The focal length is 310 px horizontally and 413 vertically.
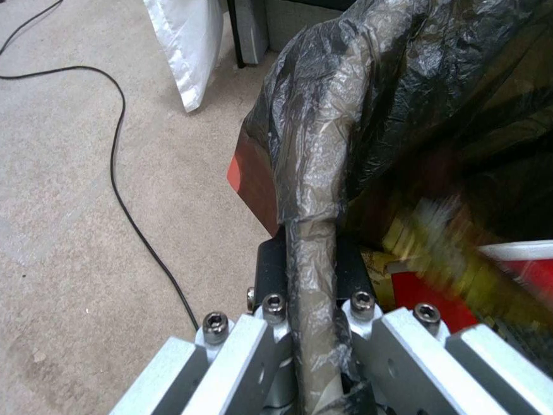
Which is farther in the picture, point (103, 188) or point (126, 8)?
point (126, 8)

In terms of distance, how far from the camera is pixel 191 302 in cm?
56.8

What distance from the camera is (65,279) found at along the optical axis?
0.615 metres

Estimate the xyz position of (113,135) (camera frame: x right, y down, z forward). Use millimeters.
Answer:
(-449, -148, 841)

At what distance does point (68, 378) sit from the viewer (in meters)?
0.515

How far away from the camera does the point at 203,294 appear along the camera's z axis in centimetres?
57.5

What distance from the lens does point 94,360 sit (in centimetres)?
52.6

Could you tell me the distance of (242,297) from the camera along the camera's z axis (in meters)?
0.561

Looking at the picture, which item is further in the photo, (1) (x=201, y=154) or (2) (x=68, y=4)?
(2) (x=68, y=4)

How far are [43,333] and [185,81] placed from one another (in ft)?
1.736

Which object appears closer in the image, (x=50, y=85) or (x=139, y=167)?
(x=139, y=167)

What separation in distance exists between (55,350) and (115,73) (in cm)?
71.7

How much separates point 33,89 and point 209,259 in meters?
0.852

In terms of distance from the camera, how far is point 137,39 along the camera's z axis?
1.128 m

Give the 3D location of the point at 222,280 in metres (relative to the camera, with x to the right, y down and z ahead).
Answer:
(-0.103, 0.104, 0.586)

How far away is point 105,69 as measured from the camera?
3.385 feet

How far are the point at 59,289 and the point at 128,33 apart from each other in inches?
33.05

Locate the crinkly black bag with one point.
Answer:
(380, 104)
